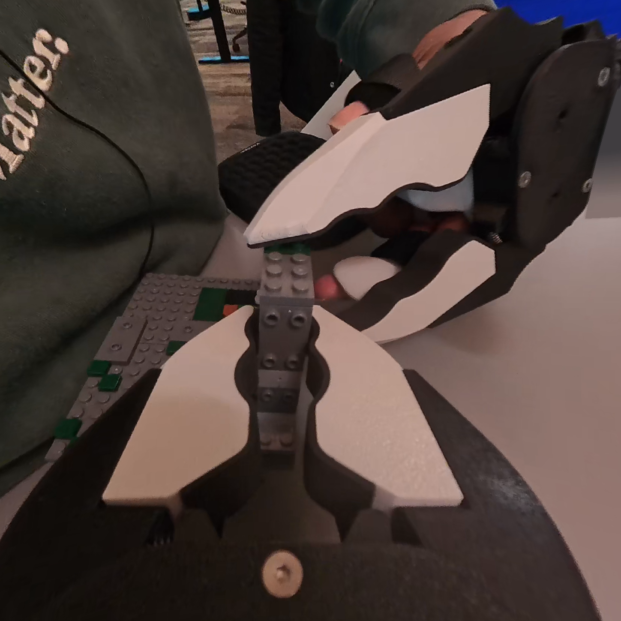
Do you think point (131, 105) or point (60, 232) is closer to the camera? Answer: Point (60, 232).
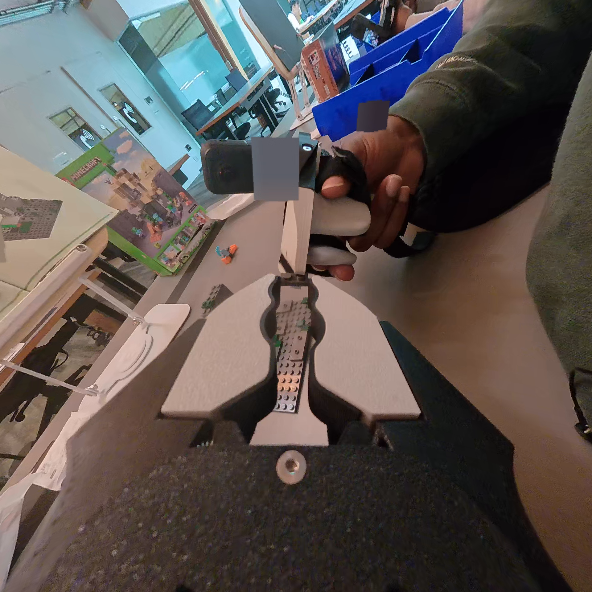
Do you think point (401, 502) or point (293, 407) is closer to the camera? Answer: Point (401, 502).
